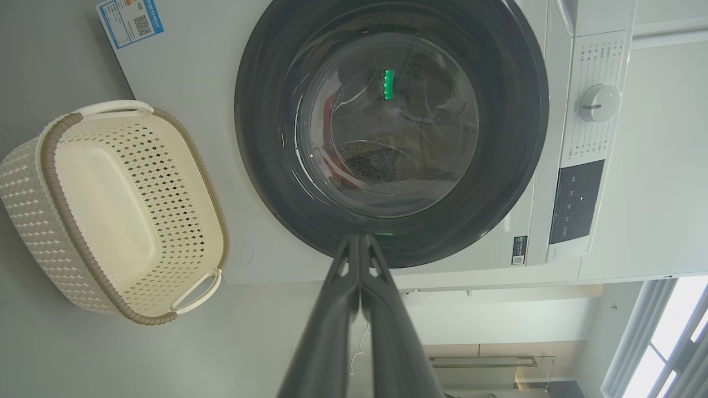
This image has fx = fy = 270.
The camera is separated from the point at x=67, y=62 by 36 centimetres.
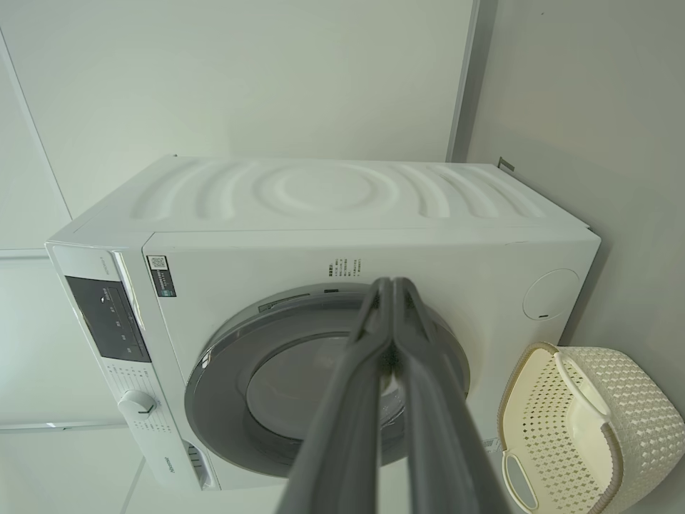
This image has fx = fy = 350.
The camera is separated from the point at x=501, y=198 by 60 centimetres.
